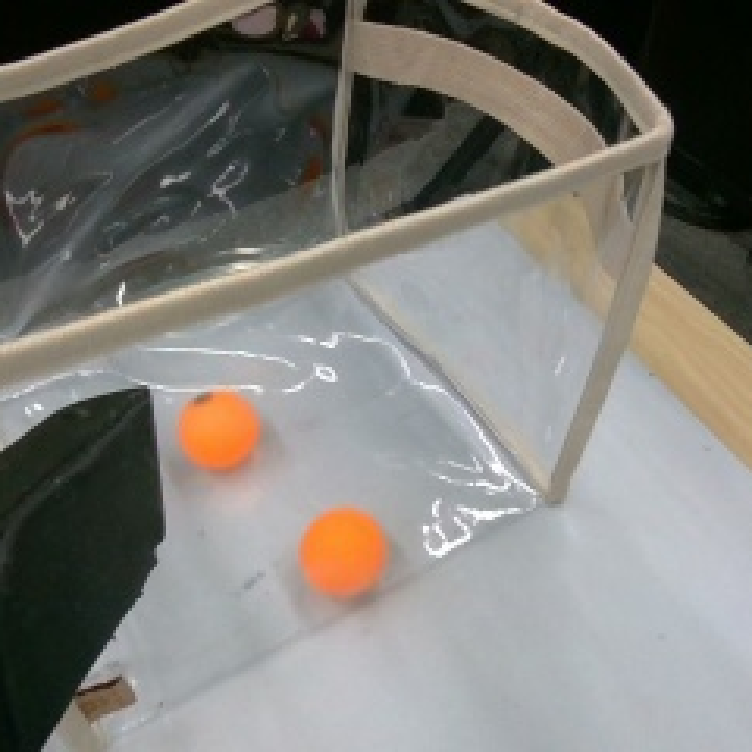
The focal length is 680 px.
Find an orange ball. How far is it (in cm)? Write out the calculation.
Position in the image: (343, 543)
Edges: (299, 553), (386, 553)
Span in pixels = 386 - 299 = 87 px
Real span ~ 4.0 cm
Depth = focal length * real span / span in pixels = 680 * 4.0 / 87 = 31.3 cm
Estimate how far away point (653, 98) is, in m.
0.219
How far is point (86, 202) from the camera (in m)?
0.305
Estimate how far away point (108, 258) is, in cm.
35.3
